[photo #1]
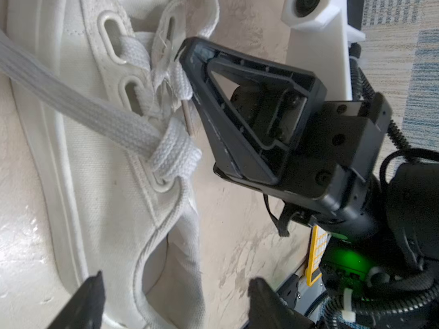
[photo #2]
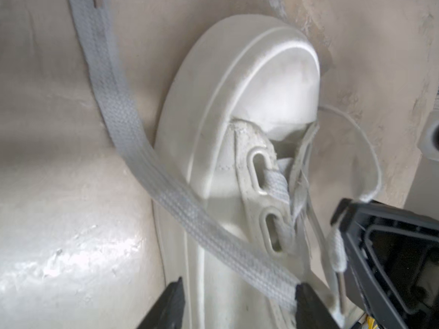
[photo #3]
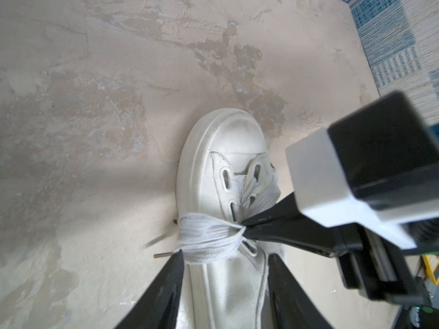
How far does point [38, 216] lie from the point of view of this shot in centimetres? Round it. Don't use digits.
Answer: fourteen centimetres
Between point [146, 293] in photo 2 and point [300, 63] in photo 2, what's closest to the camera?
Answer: point [300, 63] in photo 2
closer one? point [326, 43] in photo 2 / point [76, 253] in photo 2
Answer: point [76, 253] in photo 2
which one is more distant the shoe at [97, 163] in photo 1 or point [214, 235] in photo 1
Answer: point [214, 235] in photo 1
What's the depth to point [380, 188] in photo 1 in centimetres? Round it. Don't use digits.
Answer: twenty-one centimetres
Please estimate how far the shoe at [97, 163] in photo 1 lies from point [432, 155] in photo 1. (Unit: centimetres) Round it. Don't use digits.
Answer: twenty-two centimetres
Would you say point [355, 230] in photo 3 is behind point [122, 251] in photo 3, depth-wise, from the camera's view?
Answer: no
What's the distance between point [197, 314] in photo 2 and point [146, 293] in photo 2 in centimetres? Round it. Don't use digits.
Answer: four centimetres
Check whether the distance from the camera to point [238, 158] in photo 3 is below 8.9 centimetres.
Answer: no
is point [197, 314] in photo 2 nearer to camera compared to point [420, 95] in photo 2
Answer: yes
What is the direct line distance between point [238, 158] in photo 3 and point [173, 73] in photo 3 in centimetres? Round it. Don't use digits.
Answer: twelve centimetres
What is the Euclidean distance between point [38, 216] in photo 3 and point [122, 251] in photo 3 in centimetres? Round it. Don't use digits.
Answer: six centimetres
